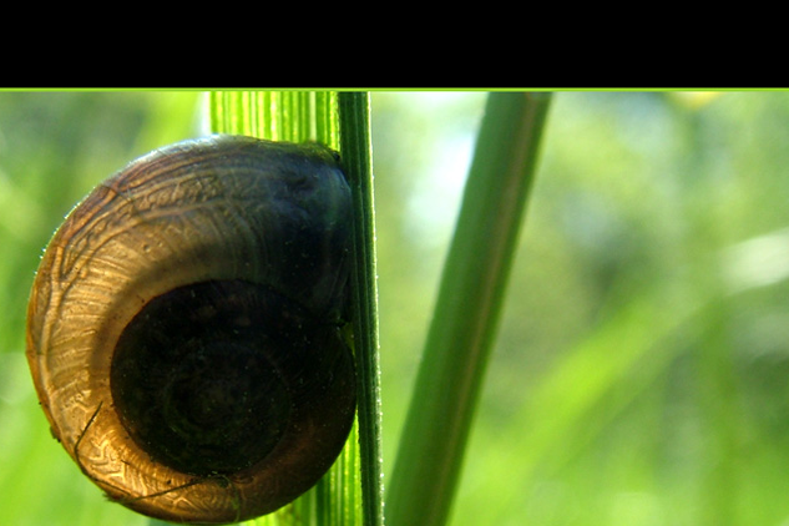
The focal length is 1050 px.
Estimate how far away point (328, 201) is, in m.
0.053
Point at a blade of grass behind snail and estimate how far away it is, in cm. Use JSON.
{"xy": [350, 487], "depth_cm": 5.0}
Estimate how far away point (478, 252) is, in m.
0.045
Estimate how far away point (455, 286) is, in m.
0.045
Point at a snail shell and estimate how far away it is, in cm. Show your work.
Position in the image: (200, 327)
Endpoints: (166, 517), (237, 136)
Span in pixels = √((237 - 166)² + (517 - 136)²) = 388 px
Actual span ≈ 1.9 cm
Depth = focal length · actual span / span in pixels = 1050 · 1.9 / 388 = 5.1 cm
